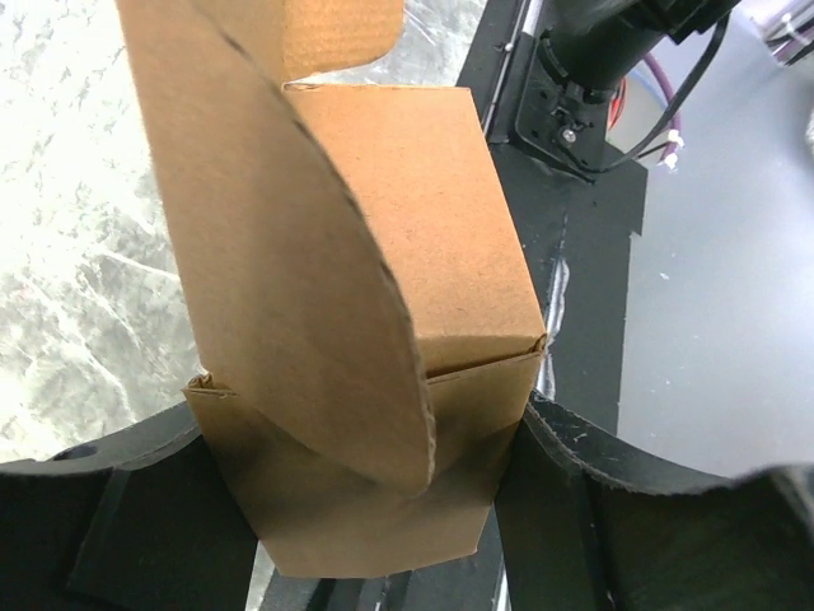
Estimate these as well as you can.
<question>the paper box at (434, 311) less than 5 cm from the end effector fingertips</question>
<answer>no</answer>
